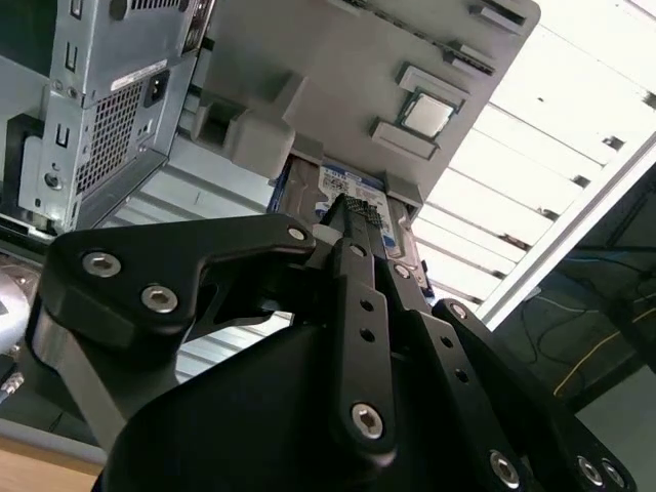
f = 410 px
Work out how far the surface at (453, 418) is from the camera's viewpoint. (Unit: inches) about 2.9 in
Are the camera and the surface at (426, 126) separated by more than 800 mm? no
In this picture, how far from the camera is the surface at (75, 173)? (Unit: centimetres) about 20.0 cm
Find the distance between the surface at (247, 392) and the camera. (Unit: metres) about 0.067 m
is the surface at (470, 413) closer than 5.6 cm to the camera no
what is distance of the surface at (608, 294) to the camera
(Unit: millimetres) about 1417 mm
